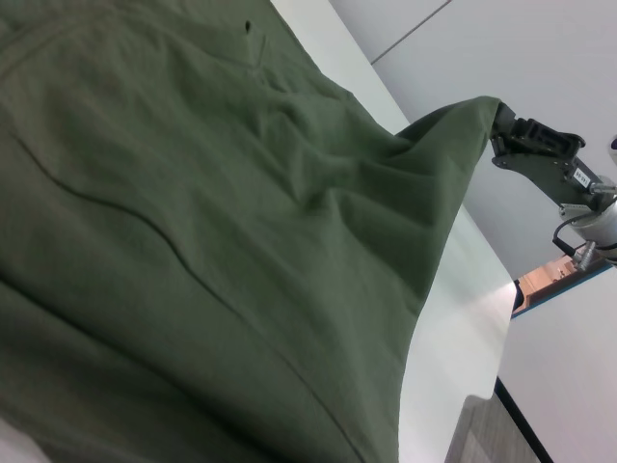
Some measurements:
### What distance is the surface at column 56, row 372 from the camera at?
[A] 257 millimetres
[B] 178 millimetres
[B]

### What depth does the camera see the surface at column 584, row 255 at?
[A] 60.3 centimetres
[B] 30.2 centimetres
[A]

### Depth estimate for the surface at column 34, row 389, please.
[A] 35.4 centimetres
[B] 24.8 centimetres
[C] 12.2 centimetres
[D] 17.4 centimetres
[D]

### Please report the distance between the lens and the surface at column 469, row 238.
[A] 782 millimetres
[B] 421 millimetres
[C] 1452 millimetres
[A]

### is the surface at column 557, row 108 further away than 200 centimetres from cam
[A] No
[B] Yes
[A]

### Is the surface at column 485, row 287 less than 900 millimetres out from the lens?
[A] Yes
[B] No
[A]

